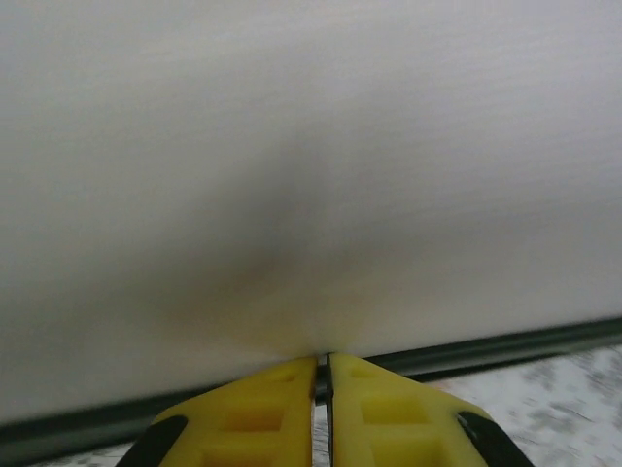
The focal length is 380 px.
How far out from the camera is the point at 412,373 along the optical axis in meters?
0.103

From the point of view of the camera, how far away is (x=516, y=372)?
0.230 m

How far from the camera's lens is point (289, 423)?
6.2cm

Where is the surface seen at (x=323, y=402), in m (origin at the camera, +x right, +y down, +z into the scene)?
(0.002, 0.040, 0.090)

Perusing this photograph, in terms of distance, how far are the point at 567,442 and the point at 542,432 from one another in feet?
0.044

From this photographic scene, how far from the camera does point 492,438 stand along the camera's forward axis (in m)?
0.056

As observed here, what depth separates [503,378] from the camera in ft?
0.746

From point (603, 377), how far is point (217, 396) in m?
0.259

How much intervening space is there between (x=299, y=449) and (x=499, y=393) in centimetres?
21.2

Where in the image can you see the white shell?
(312, 146)

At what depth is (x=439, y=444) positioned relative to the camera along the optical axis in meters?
0.056

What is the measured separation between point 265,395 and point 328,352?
29 mm

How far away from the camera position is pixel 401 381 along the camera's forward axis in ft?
0.243

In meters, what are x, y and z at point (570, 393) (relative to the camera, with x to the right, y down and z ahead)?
(0.154, 0.096, 0.225)

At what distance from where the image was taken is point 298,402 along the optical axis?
0.222 feet
